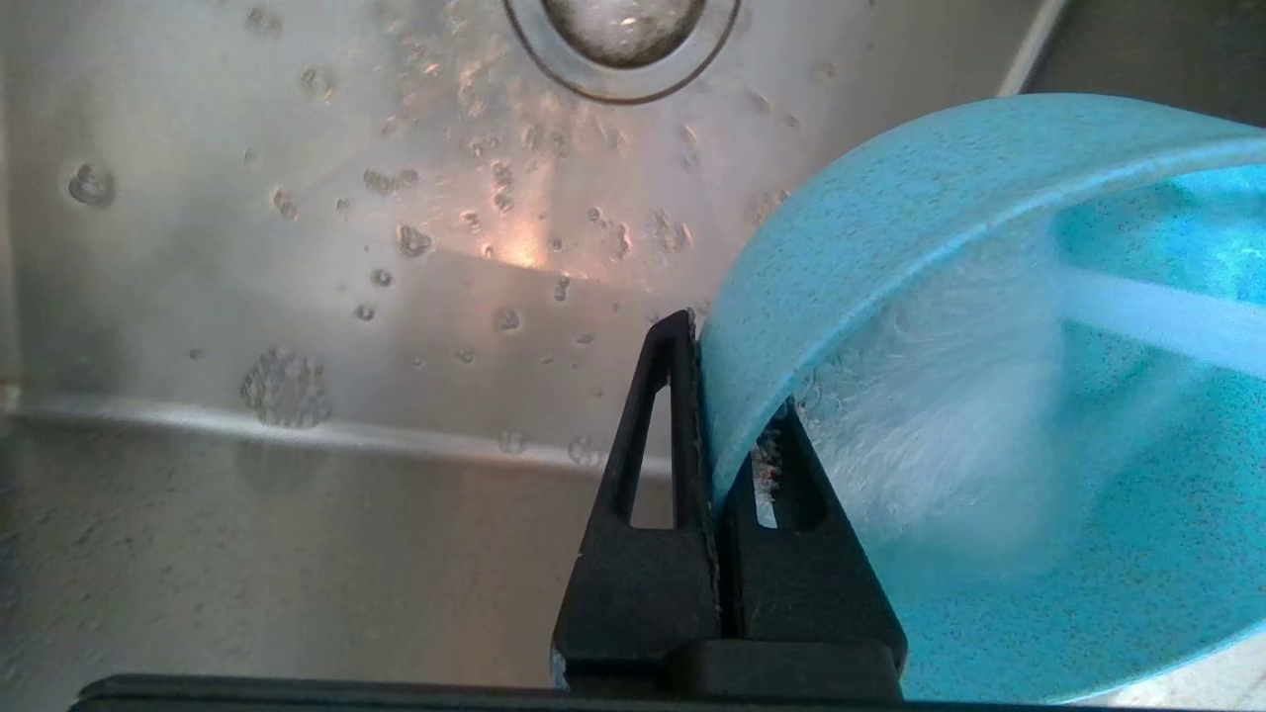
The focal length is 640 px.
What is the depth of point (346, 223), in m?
0.30
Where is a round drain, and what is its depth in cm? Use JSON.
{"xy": [621, 47], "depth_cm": 29.9}
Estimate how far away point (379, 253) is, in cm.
31.1
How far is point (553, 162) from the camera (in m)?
0.32
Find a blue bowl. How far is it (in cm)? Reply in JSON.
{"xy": [1153, 280], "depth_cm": 12.8}
